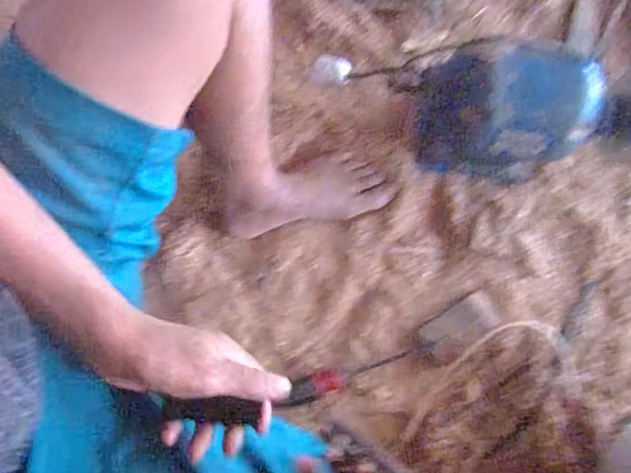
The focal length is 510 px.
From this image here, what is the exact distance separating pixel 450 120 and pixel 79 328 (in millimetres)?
465

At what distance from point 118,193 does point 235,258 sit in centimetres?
29.7

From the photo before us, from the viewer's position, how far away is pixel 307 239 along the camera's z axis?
28.03 inches

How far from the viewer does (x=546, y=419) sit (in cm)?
66.5

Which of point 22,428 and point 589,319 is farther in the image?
point 589,319

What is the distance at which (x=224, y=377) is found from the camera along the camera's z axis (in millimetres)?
374

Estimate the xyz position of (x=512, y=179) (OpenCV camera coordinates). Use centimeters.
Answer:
(27.0, -7.9, 71.1)

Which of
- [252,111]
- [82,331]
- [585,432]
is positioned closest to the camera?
[82,331]

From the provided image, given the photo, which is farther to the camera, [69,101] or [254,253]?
[254,253]

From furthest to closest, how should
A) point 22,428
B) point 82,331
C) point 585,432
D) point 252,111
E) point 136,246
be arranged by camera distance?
point 585,432, point 252,111, point 136,246, point 82,331, point 22,428

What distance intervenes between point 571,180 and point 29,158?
0.663 meters

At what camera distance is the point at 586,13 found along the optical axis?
2.497 ft

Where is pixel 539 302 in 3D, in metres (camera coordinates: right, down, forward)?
(0.296, 0.087, 0.684)

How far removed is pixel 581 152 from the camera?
720 mm

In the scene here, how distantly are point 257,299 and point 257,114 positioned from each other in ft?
0.881

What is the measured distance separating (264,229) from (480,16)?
45.2cm

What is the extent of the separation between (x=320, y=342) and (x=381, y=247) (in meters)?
0.157

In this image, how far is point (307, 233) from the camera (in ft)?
2.338

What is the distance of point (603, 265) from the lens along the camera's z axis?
69.8cm

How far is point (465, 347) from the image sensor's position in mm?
678

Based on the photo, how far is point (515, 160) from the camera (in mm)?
648

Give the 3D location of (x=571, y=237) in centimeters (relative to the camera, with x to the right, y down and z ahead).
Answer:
(34.7, 0.1, 70.4)

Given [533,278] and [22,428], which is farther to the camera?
[533,278]
